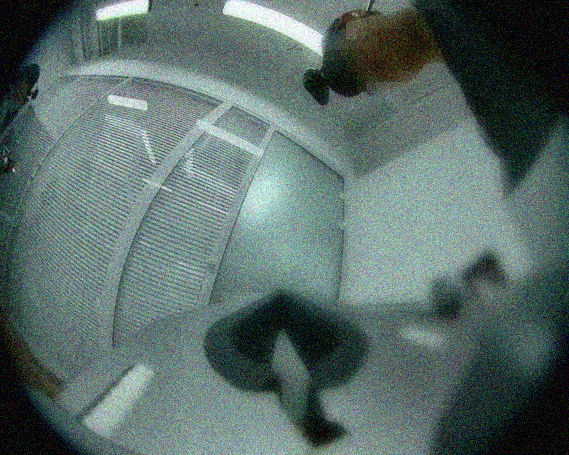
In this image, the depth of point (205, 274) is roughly 52.2 centimetres.
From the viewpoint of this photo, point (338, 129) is 164.4 centimetres away.
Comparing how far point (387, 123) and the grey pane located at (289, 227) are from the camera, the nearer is the grey pane located at (289, 227).
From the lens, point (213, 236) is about 58.1 centimetres away.
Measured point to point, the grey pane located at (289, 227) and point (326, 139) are 120.7 centimetres apart.
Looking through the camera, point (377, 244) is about 90.7 centimetres away.
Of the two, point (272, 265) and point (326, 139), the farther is point (326, 139).
